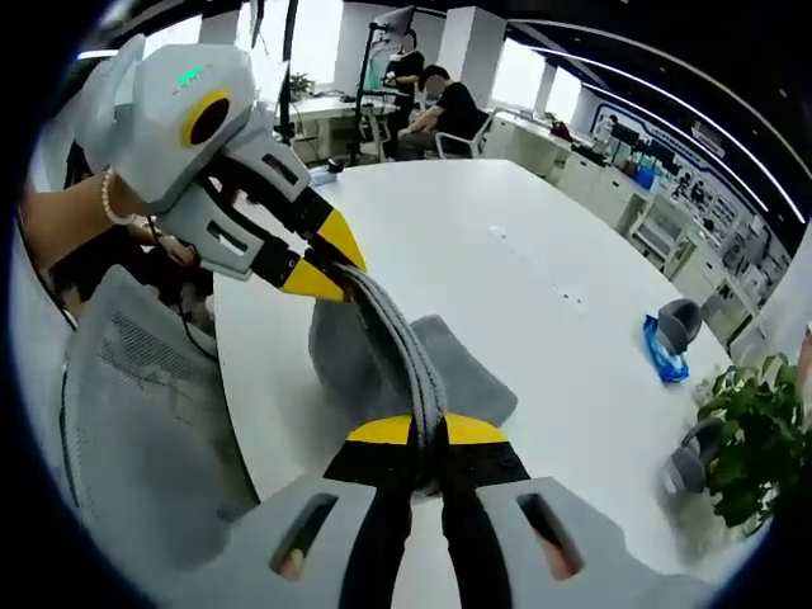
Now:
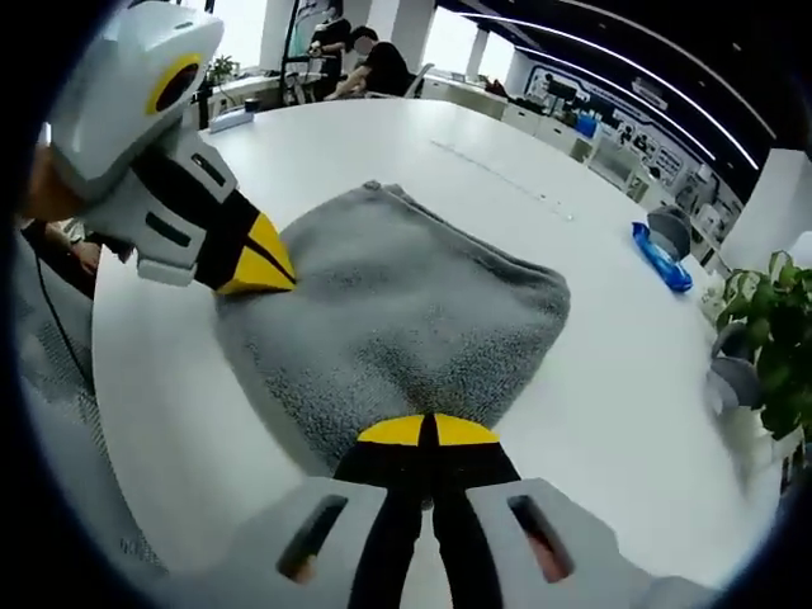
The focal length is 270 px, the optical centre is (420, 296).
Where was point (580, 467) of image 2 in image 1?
hidden
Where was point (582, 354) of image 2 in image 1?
[543, 432]
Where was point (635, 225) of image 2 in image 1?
[647, 317]
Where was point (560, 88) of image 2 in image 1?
[623, 131]
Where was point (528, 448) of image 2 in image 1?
hidden
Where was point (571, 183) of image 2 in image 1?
[602, 271]
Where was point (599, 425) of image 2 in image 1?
[539, 476]
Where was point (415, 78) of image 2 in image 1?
[484, 117]
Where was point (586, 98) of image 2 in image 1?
[649, 141]
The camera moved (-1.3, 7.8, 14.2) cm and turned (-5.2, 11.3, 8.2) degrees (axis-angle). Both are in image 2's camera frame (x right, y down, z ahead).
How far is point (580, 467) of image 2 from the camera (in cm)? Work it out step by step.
Match in image 1: hidden, so can't triangulate
Depth by eye ≈ 12.5 cm
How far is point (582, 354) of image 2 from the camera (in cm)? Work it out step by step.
Match in image 1: (543, 432)
Lens distortion: too large to triangulate
Depth by eye ≈ 18.7 cm
